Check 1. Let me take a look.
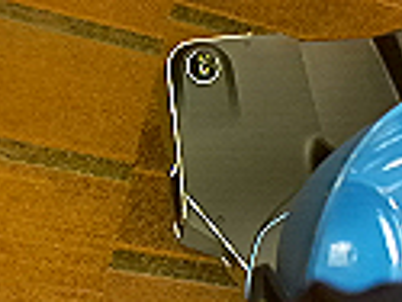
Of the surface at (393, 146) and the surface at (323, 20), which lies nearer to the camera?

the surface at (393, 146)

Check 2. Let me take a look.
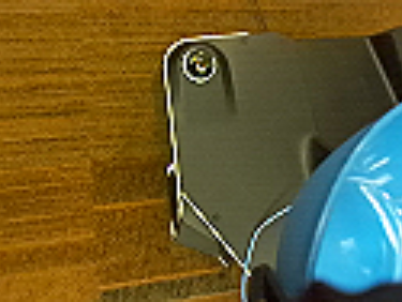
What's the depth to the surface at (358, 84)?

20.4 inches

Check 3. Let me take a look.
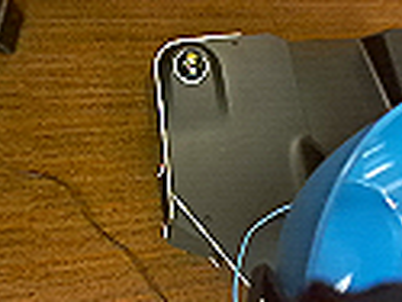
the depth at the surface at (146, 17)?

23.5 inches

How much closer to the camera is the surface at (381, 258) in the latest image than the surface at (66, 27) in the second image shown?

23.1 inches

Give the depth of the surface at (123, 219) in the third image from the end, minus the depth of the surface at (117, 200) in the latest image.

5.9 inches

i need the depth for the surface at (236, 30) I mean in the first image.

31.1 inches

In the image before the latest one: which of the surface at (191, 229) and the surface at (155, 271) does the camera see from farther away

the surface at (155, 271)

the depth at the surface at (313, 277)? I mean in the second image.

4.0 inches

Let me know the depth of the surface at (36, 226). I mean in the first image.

27.2 inches

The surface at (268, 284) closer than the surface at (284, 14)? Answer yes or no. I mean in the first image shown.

yes

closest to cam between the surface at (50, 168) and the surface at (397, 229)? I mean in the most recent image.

the surface at (397, 229)

